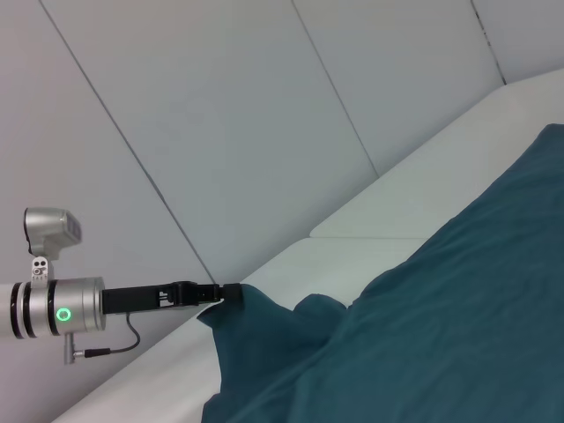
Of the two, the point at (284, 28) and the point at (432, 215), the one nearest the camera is the point at (432, 215).
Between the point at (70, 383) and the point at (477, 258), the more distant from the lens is the point at (70, 383).
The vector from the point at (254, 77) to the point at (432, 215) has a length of 41 cm.
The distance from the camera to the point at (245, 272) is 93 cm.
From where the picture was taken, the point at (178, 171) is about 87 cm away.
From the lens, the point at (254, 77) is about 93 cm away.
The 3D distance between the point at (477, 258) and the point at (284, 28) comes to 58 cm.
